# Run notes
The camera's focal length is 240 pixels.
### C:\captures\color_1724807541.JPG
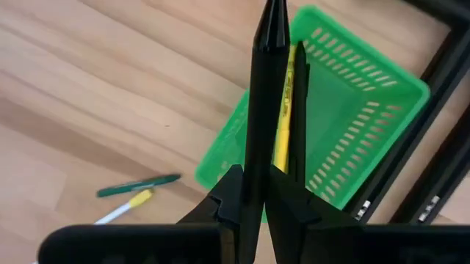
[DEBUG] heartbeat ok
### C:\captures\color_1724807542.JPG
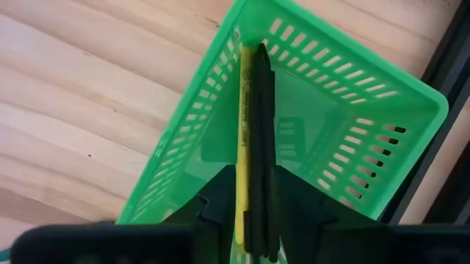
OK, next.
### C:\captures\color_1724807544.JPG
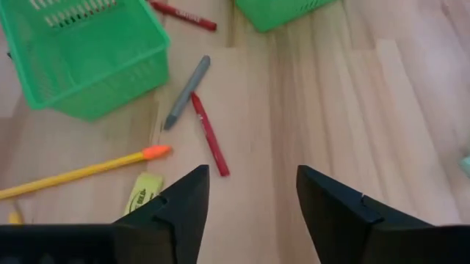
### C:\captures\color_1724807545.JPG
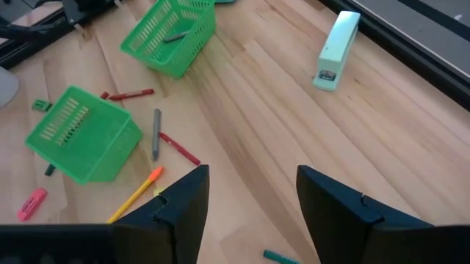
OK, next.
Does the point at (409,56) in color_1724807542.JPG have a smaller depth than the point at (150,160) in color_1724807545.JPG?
Yep
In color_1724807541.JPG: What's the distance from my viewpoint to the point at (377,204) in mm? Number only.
226
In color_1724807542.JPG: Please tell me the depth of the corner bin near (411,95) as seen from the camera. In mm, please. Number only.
118
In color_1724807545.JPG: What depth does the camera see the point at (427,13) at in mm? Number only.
1328
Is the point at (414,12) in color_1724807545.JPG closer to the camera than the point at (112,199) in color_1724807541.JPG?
Nope
